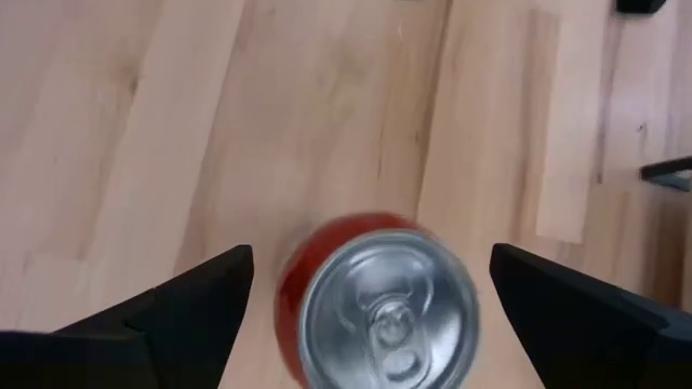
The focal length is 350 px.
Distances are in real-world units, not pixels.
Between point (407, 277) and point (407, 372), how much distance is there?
26mm

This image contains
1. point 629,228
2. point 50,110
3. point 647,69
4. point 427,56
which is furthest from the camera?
point 647,69

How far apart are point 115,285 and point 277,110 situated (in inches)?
5.40

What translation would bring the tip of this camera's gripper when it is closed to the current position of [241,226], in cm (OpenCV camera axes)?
(-7.2, -0.1, 10.1)

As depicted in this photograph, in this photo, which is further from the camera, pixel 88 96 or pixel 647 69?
pixel 647 69

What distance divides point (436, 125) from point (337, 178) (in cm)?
8.0

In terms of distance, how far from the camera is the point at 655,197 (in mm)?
278

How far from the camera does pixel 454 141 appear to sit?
0.246 meters

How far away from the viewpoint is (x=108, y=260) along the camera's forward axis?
193 mm

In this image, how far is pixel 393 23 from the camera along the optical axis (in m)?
0.245

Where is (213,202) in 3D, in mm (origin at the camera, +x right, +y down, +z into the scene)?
(-77, 3, 208)

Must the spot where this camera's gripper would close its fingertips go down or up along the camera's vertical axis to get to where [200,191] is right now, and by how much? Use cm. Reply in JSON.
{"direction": "up", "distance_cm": 2.2}

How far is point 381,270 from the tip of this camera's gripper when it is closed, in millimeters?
11

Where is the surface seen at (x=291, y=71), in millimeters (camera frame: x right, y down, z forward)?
(-34, -81, 226)

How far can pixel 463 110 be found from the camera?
0.249 m

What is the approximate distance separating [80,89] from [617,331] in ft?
0.844

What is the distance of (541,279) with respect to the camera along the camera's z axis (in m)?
0.083

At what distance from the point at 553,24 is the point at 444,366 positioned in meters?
0.290

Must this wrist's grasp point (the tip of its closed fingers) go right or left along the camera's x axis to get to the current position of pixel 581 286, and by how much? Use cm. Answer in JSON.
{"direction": "right", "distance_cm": 3.9}

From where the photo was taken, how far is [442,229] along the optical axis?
237 mm

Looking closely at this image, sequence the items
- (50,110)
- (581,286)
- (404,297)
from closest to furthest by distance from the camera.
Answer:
(581,286), (404,297), (50,110)

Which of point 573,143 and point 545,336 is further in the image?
point 573,143

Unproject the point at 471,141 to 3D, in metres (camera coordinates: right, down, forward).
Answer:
(0.091, -0.040, 0.249)

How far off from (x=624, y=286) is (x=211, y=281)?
0.310 meters

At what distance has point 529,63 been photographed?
0.266 meters

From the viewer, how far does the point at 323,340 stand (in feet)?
0.309

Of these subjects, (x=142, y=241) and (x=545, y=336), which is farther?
(x=142, y=241)
